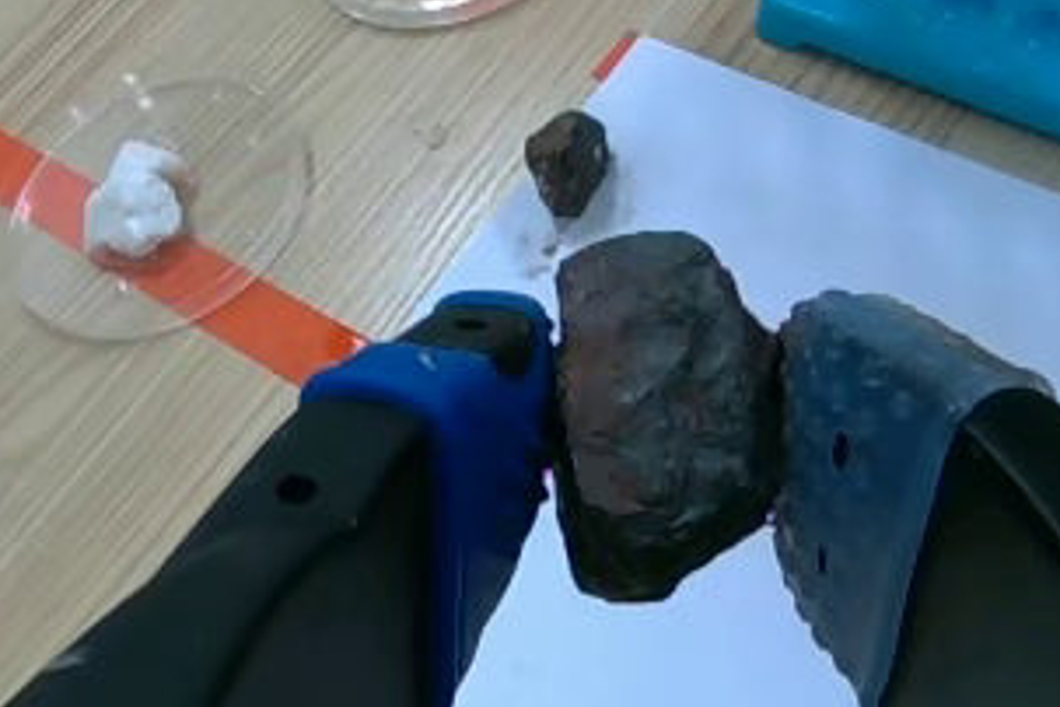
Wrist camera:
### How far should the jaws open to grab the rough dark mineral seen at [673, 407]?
0.9 in

